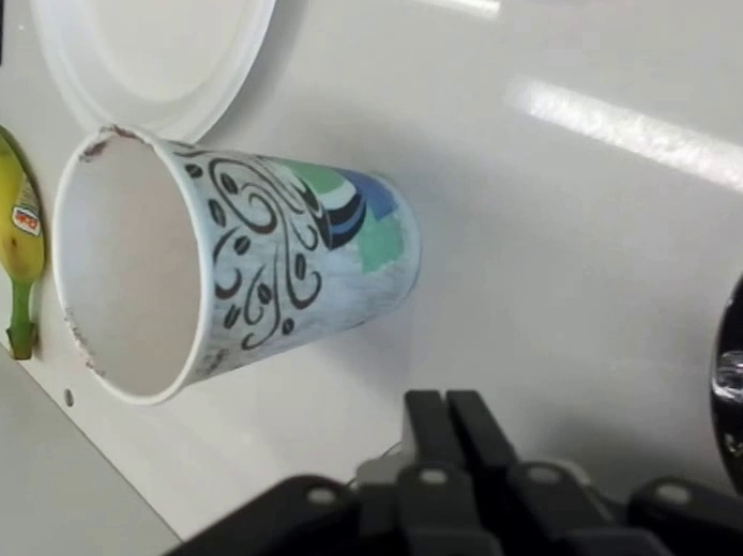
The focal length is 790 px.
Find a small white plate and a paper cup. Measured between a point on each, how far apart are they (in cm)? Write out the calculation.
Small white plate: at (150, 43), depth ≈ 40.1 cm
Paper cup: at (231, 251), depth ≈ 22.2 cm
Difference across the image ≈ 14.5 cm
Depth difference = 40.1 - 22.2 = 17.9 cm
Distance = sqrt(difference across the image^2 + depth difference^2) = sqrt(14.5^2 + 17.9^2) = 23.0 cm
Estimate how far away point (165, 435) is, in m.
0.446
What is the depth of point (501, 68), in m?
0.265
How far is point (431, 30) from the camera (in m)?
0.282
